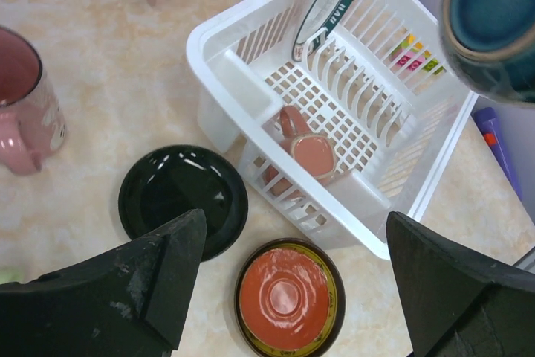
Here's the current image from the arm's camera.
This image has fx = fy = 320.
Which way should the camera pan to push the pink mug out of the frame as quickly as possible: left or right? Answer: Right
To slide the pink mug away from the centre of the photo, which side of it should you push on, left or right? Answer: Right
